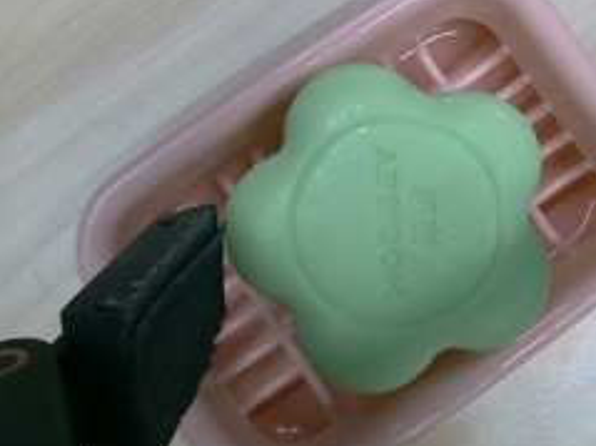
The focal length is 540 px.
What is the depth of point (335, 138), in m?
0.100
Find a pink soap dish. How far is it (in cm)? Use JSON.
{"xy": [288, 434], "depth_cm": 13.2}
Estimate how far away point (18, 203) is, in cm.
15.0
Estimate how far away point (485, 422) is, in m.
0.148
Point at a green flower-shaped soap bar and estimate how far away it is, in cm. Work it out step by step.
Position in the image: (382, 235)
Endpoints: (371, 65), (400, 386)
Apparent span = sqrt((400 - 371)**2 + (386 - 65)**2) = 322 px
True span ~ 6.2 cm
Depth = focal length * true span / apparent span = 540 * 6.2 / 322 = 10.4 cm
